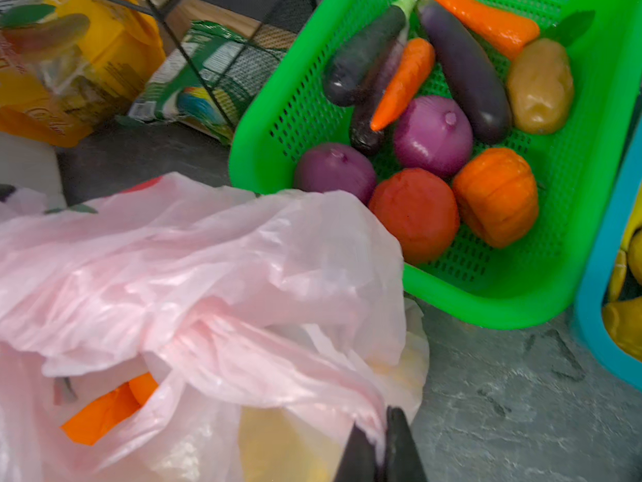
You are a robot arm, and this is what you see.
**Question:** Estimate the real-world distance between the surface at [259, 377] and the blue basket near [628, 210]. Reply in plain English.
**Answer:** The surface at [259, 377] and the blue basket near [628, 210] sit about 23.1 cm from each other.

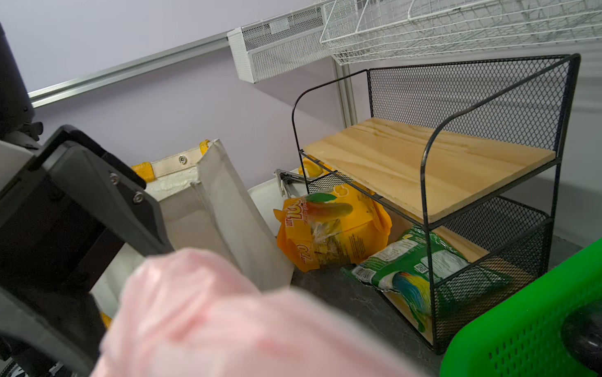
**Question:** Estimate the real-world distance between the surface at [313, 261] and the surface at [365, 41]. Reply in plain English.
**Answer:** The surface at [313, 261] and the surface at [365, 41] sit about 33.5 cm from each other.

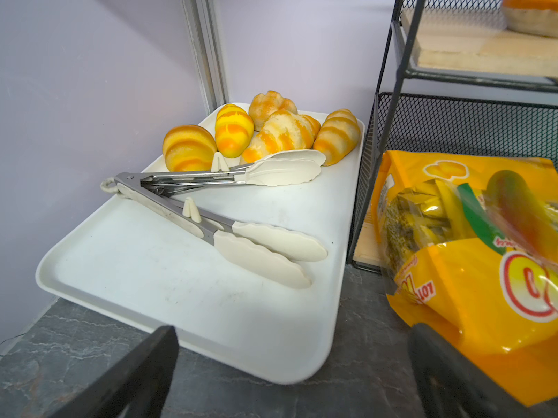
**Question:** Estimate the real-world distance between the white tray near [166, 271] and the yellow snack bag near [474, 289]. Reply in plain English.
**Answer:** The white tray near [166, 271] and the yellow snack bag near [474, 289] sit about 22.9 cm from each other.

